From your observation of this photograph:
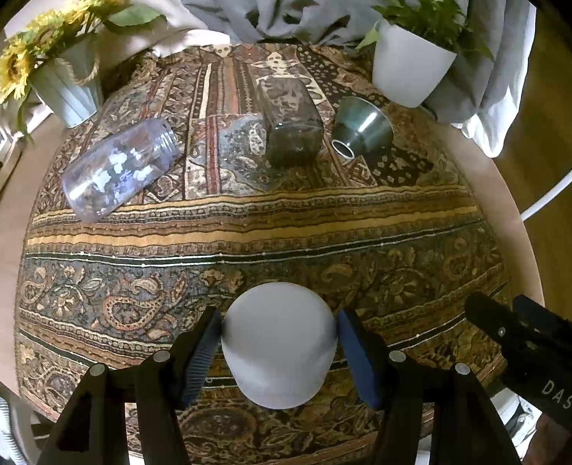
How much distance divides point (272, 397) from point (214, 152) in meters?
0.246

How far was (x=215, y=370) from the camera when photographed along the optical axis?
0.154m

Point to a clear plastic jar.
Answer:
[119, 170]

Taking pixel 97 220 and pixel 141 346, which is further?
pixel 97 220

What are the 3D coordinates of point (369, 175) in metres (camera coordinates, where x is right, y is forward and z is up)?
(0.098, 0.259, 0.068)

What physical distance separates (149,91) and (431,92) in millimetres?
534

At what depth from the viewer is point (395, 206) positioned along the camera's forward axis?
242 mm

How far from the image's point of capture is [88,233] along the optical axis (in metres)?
0.193

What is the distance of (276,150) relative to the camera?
0.222 metres

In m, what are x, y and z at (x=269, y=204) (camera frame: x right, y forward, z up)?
(-0.016, 0.226, 0.027)

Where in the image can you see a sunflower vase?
[67, 86]

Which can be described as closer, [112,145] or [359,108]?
[112,145]

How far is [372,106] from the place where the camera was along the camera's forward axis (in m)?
0.218

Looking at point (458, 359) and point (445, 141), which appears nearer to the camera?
point (458, 359)

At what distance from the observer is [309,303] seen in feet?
0.365

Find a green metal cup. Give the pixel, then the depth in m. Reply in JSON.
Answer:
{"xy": [360, 128], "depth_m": 0.231}

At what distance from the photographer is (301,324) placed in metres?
0.103

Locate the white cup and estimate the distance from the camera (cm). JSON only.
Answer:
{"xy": [279, 342], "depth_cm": 9.7}

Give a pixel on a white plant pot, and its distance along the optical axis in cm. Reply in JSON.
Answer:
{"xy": [410, 69], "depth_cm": 28.5}

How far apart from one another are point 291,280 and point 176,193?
14.6cm

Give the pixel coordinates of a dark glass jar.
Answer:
(292,124)

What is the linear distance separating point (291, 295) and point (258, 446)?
0.456ft

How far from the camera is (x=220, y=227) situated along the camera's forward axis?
0.210m
